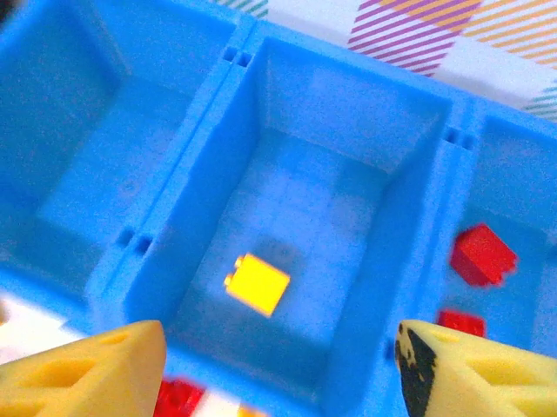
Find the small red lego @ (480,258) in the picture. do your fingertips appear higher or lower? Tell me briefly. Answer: The fingertips are lower in the picture.
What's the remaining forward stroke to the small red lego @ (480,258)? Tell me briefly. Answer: Roughly 6.2 inches ahead of the tips.
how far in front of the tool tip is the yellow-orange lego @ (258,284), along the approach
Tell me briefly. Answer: 5.4 inches in the pointing direction.
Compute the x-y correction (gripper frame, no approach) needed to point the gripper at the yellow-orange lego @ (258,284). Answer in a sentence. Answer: It's 0.6 inches to the left and 3.6 inches down in the gripper's frame.
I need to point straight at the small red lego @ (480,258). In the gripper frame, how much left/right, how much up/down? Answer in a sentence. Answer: Aligning the claw with the small red lego @ (480,258) in gripper coordinates takes 6.4 inches to the right and 3.2 inches down.
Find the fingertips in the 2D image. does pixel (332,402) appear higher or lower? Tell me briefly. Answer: In the 2D image, pixel (332,402) appears lower than the fingertips.
